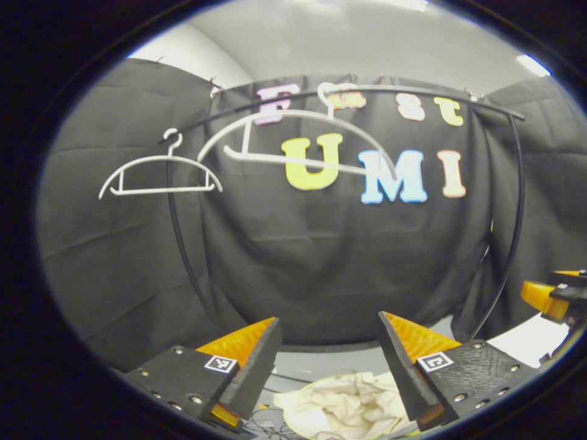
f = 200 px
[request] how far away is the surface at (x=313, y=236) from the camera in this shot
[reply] 871 mm
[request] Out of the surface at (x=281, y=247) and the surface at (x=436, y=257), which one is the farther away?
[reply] The surface at (x=281, y=247)
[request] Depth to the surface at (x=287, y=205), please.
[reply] 878 mm
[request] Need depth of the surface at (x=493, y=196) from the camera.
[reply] 486 mm
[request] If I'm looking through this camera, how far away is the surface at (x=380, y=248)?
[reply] 739 mm
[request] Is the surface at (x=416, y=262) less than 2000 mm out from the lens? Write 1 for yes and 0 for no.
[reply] 1
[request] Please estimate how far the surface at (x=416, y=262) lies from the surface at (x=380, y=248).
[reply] 180 mm
